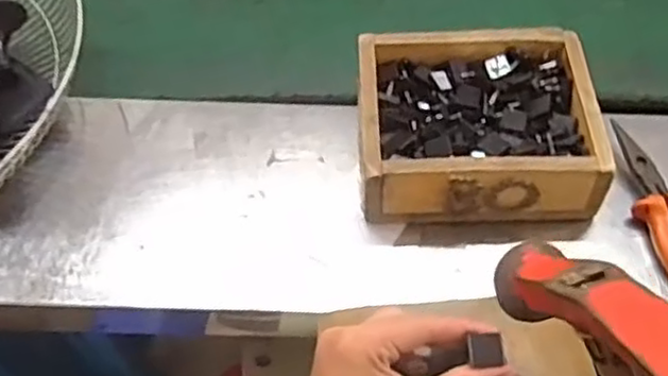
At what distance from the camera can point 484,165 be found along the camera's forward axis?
503mm

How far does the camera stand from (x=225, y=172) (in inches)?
23.07

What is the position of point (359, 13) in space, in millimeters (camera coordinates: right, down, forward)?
(27, -183, 761)

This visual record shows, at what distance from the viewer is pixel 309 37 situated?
74.3cm

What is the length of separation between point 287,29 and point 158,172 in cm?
23.7

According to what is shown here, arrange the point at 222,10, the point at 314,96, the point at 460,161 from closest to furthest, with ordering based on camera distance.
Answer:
the point at 460,161 → the point at 314,96 → the point at 222,10

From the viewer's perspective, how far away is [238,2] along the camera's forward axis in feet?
2.532

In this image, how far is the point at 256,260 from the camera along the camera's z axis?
537mm

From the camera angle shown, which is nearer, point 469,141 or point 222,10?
point 469,141

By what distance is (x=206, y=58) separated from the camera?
0.722m

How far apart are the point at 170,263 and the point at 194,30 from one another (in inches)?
11.71

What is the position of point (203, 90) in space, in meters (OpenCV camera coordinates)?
(-0.123, -0.091, 0.691)

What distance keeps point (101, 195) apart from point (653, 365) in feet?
1.539

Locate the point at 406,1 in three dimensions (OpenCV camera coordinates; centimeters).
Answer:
(7.6, -19.6, 76.0)

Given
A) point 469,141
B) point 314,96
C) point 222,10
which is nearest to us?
point 469,141

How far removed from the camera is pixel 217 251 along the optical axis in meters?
0.543

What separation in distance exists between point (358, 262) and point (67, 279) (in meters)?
0.211

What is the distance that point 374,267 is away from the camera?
1.740ft

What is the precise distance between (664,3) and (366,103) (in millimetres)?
361

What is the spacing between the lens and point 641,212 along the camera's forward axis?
0.533 m

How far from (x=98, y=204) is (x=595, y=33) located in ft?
1.584

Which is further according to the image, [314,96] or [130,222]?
[314,96]

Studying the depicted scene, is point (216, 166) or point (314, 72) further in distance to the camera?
point (314, 72)
